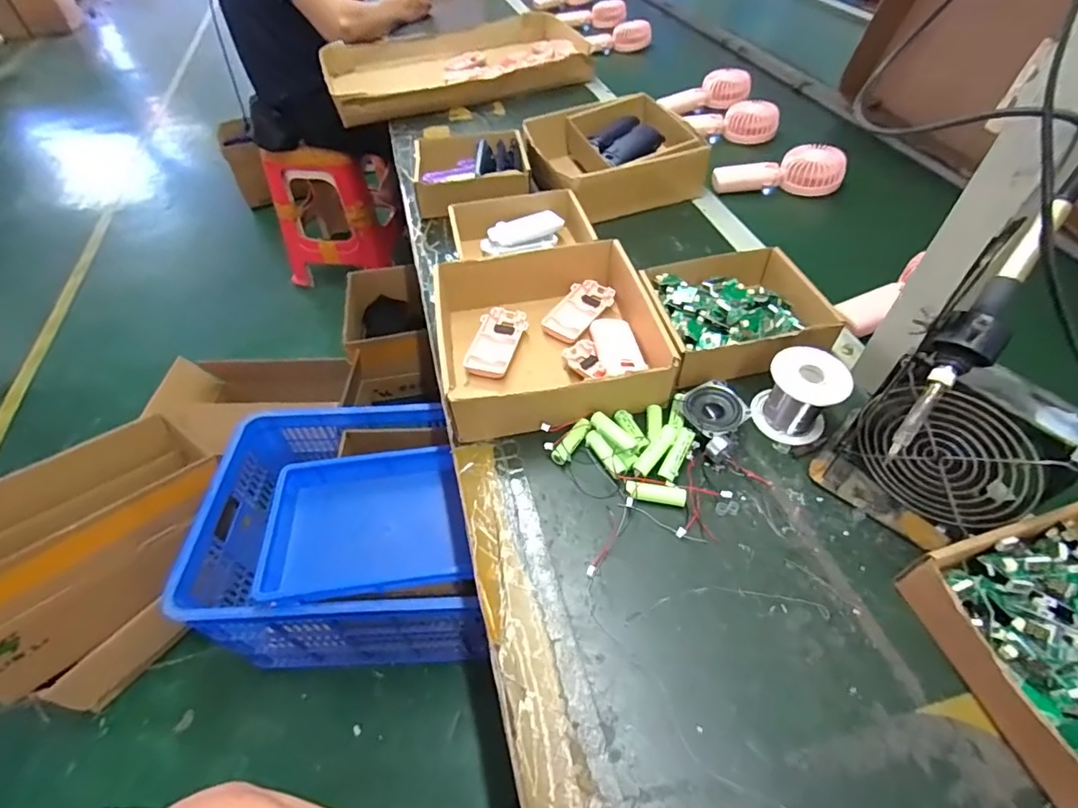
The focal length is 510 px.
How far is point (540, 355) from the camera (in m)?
0.503
